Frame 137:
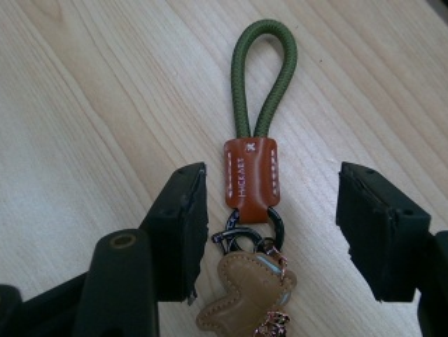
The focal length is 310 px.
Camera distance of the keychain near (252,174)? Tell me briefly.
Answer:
Roughly 14.1 cm from the viewpoint.
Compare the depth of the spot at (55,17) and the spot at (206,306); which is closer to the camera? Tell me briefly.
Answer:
Going with the spot at (206,306).
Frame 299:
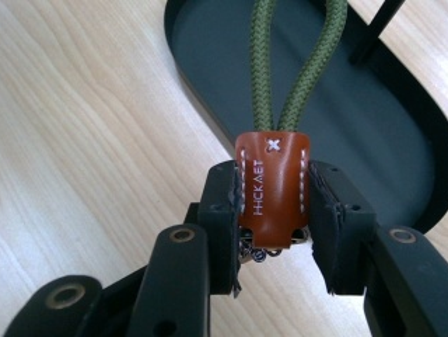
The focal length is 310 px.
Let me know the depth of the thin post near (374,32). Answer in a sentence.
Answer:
The depth is 23.5 cm.
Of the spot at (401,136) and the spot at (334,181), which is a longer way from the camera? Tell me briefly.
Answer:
The spot at (401,136), by depth.
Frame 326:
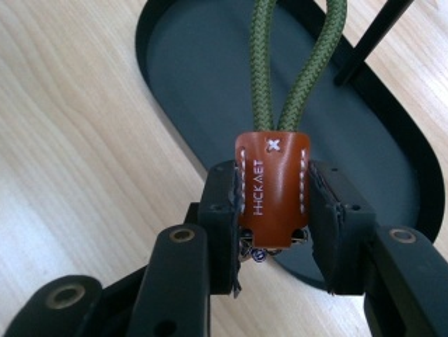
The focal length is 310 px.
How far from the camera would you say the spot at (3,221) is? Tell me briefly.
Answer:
Depth: 25.6 cm.
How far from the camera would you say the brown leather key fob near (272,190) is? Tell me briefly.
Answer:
Close to 8.3 cm.
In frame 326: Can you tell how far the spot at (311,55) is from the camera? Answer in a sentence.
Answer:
The depth is 8.6 cm.
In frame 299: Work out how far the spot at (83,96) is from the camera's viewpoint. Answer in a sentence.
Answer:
It's 28.1 cm away.
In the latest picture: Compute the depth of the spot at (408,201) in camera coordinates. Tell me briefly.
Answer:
About 24.3 cm.
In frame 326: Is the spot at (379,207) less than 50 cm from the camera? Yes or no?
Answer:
Yes.
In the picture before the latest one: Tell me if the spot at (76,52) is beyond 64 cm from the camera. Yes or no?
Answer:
No.
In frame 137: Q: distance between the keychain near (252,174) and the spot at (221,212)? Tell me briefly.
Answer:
~2.6 cm
